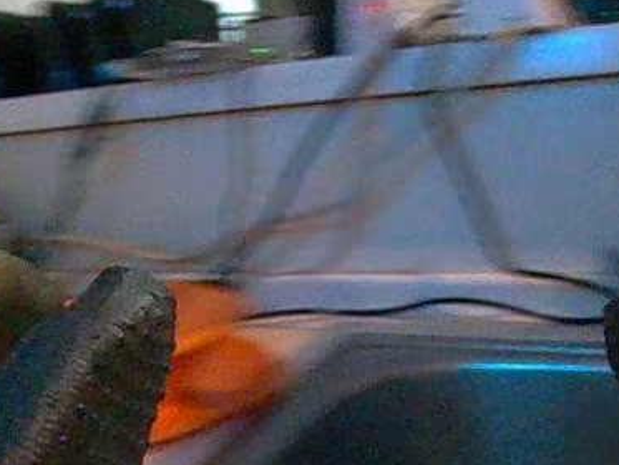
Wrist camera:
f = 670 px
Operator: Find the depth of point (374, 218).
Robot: ~0.593 metres.
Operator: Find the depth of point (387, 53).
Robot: ~0.540 metres.
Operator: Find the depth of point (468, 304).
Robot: ~0.570 metres.
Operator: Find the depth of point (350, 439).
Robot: ~0.454 metres.
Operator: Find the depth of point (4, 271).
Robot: ~0.287 metres.
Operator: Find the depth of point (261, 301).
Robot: ~0.649 metres.
